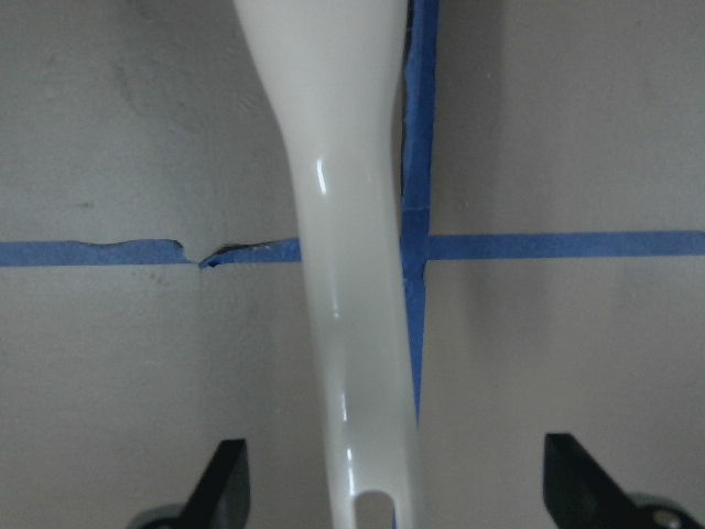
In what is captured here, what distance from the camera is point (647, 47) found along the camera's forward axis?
155mm

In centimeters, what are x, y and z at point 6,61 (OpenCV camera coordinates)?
(-10.8, -6.4, 15.7)

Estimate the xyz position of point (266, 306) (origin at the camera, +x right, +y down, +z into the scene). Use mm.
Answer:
(-34, 16, 197)

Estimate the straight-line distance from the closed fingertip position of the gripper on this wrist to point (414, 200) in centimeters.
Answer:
8.3

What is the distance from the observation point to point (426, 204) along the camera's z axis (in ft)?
0.58

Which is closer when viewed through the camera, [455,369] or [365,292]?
[365,292]

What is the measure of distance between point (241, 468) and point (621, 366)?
157 millimetres

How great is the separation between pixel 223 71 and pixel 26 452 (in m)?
0.20

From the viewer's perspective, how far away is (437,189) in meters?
0.17

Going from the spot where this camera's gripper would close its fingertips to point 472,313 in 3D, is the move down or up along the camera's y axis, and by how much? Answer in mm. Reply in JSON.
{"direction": "up", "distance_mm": 40}

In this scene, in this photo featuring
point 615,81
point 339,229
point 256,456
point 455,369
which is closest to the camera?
point 339,229

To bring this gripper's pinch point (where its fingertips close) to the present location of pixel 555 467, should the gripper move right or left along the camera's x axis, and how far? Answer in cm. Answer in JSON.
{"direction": "right", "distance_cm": 4.2}

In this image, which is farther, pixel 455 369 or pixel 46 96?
pixel 455 369

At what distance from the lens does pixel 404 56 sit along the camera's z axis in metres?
0.16

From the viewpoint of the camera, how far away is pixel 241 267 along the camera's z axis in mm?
189

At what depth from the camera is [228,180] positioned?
17.4 cm

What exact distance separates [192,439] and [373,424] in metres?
0.14

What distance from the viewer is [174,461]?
0.23 meters

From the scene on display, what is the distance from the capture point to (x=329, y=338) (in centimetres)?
11.6

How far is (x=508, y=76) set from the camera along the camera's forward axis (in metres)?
0.16

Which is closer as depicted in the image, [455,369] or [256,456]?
[455,369]

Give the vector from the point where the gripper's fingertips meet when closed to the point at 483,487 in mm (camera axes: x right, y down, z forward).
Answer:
(49, 47, 81)

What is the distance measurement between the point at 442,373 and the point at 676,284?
95mm

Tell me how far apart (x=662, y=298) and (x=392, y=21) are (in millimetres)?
155

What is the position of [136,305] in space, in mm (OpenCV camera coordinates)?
(-84, 15, 197)

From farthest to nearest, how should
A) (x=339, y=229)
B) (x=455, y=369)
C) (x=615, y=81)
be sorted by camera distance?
(x=455, y=369) → (x=615, y=81) → (x=339, y=229)
